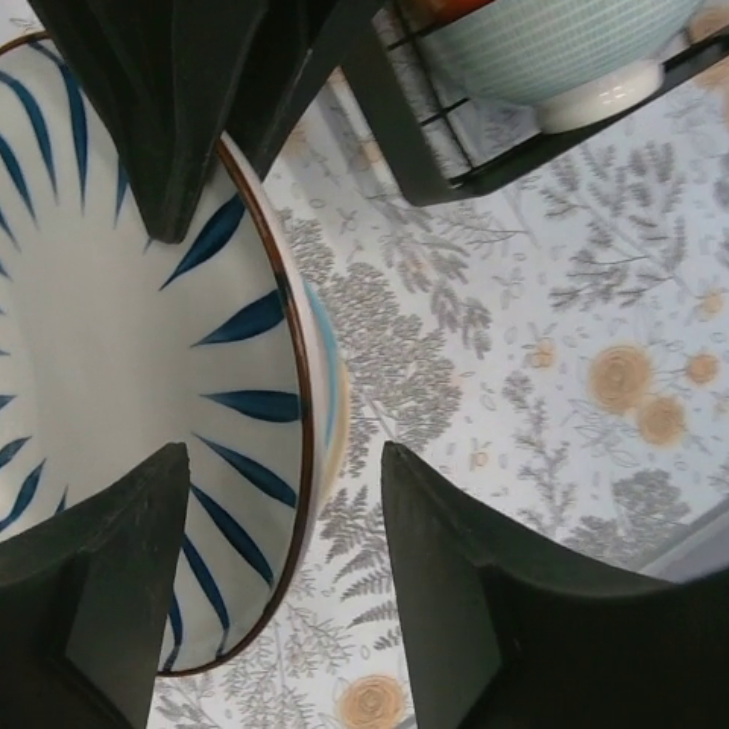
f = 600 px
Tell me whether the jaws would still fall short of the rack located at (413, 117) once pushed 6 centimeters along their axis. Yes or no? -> yes
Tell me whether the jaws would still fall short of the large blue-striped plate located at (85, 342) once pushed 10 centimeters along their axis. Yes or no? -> no
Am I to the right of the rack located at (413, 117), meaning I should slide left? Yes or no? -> no
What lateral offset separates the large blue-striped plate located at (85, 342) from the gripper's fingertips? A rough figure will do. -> From here, 7 centimeters left.
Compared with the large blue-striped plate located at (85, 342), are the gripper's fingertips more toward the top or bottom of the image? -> The gripper's fingertips are closer to the bottom edge than the large blue-striped plate located at (85, 342).
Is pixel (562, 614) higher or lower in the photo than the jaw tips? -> Pixel (562, 614) is lower in the photo.
